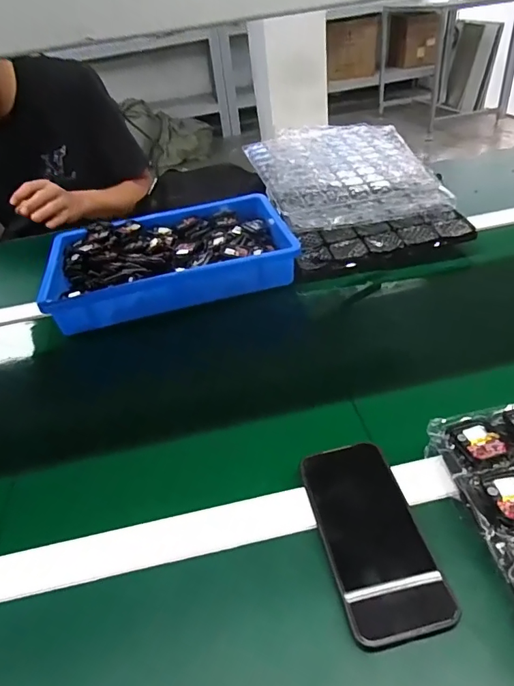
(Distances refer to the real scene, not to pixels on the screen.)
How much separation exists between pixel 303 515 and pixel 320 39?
272.3cm

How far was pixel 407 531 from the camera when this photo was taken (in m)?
0.386

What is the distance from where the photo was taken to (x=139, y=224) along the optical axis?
80.2cm

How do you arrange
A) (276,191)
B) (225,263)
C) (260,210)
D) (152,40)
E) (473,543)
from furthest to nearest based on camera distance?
(152,40) > (260,210) > (276,191) > (225,263) > (473,543)

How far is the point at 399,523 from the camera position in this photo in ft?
1.282

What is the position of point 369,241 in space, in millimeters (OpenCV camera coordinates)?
(174, -157, 732)

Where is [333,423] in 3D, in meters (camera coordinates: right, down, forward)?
(0.084, 0.089, 0.519)

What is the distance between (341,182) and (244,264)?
0.218 m

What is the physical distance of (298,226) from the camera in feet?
2.500

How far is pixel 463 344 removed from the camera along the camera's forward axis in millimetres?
799

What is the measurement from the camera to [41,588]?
408mm

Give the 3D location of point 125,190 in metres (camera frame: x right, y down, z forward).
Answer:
(-0.283, -0.327, 1.016)

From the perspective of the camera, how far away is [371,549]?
38.2cm

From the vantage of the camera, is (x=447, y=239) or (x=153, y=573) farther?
(x=447, y=239)

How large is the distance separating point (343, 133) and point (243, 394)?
65.9 centimetres

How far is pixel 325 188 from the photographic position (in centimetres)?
73.1

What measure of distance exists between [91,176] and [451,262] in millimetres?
785

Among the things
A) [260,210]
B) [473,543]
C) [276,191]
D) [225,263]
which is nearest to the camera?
[473,543]

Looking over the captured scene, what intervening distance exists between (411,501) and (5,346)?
39.96 inches

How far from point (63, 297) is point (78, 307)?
57mm

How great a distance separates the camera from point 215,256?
68.2 cm

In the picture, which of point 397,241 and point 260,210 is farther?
point 260,210

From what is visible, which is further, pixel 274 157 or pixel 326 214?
pixel 274 157
